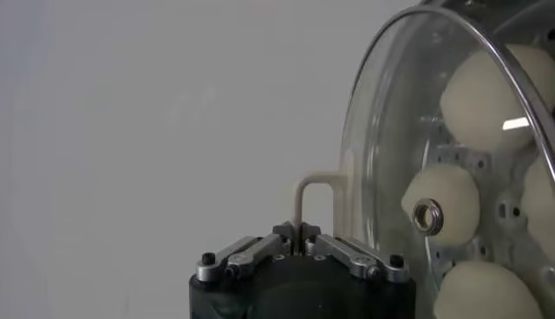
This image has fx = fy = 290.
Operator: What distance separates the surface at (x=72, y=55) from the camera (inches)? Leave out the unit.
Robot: 21.0
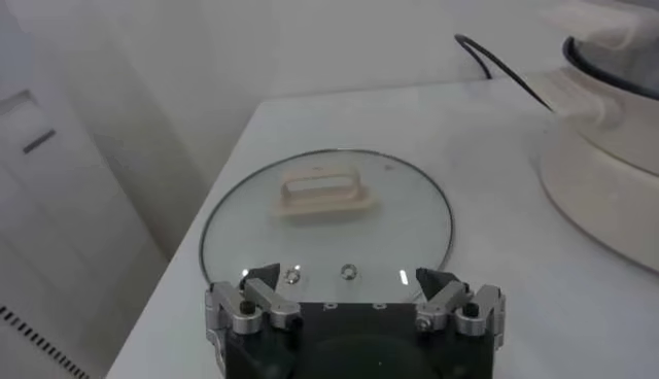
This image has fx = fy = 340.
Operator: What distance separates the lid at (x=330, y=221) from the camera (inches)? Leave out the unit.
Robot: 15.1
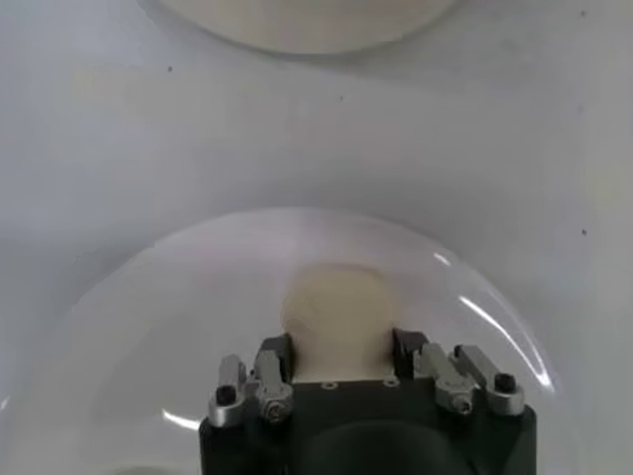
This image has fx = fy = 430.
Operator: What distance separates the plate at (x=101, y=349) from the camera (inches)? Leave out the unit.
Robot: 9.0
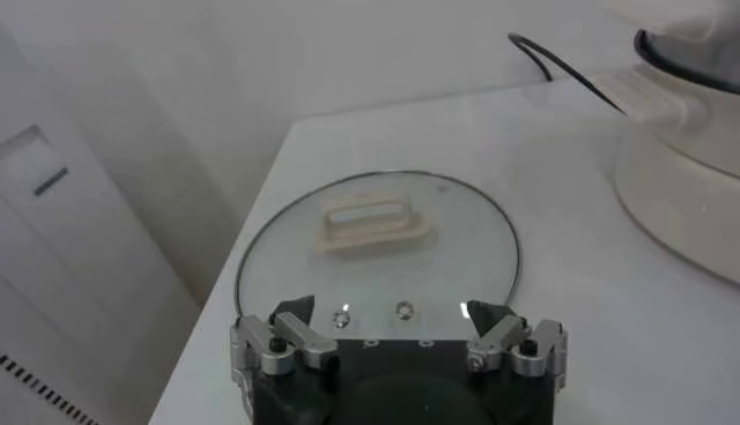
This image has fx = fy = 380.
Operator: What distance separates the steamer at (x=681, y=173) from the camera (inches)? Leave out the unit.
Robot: 11.7
